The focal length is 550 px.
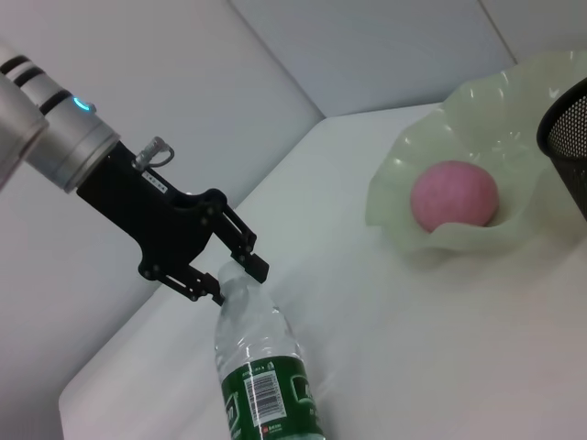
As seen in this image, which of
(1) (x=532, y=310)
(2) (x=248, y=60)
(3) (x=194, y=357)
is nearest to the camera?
(1) (x=532, y=310)

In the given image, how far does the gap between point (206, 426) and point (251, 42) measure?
59.1 centimetres

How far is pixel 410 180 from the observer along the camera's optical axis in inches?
19.79

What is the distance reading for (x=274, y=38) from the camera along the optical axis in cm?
83.7

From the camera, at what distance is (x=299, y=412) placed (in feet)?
1.179

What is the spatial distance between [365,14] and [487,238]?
380mm

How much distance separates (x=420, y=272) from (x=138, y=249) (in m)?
0.527

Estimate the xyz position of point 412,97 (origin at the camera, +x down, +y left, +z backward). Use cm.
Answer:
(-16.1, -14.7, -72.3)

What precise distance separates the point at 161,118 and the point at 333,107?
26.5cm

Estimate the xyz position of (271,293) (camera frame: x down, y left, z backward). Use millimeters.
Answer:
(78, 30, -599)

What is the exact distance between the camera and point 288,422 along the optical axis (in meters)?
0.352

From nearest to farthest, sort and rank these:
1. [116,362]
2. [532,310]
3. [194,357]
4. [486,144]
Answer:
[532,310] < [486,144] < [194,357] < [116,362]

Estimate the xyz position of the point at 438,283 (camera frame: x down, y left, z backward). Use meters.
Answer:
(0.048, -0.108, -0.433)

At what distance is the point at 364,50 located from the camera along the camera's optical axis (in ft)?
2.336

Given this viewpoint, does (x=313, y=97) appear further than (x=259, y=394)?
Yes

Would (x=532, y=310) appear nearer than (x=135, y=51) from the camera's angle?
Yes

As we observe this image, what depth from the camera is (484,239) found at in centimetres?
38.2

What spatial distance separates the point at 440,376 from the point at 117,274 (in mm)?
603

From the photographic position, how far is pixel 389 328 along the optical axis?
43.2 cm

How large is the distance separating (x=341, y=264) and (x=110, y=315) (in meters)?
0.454

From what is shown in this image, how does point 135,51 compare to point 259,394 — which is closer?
point 259,394

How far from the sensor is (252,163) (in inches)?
35.73

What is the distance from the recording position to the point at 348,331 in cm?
46.4
